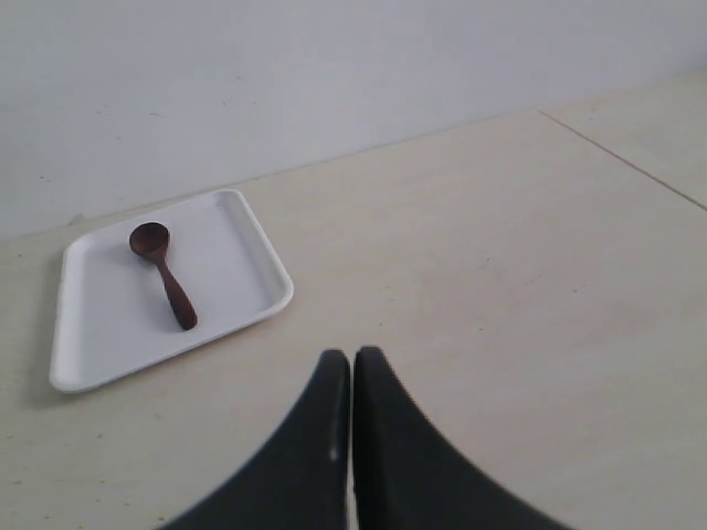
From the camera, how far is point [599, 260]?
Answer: 43.4 cm
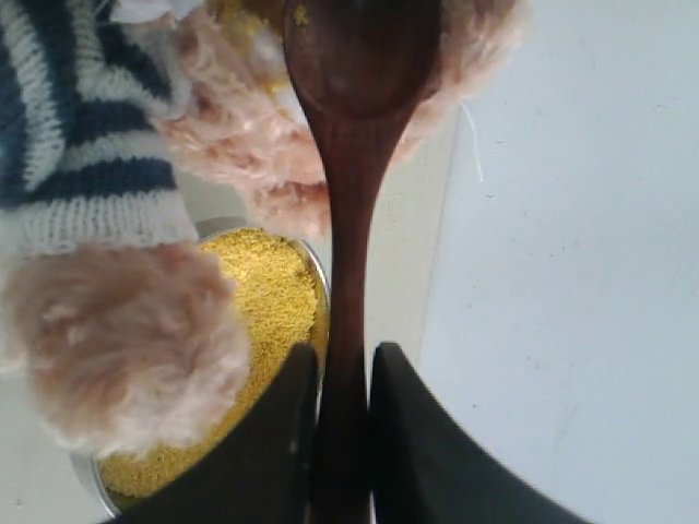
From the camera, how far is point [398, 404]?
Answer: 9.1 cm
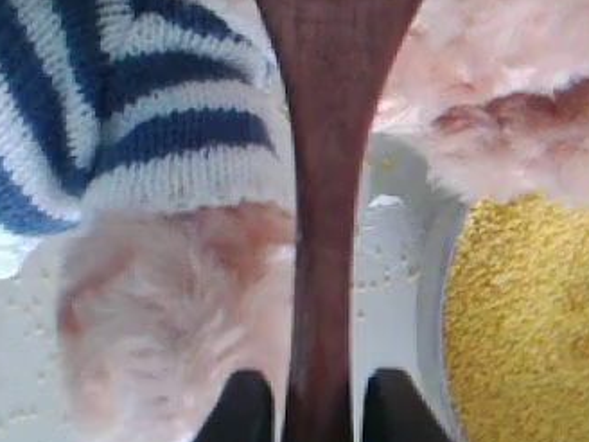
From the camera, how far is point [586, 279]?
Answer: 26.1 cm
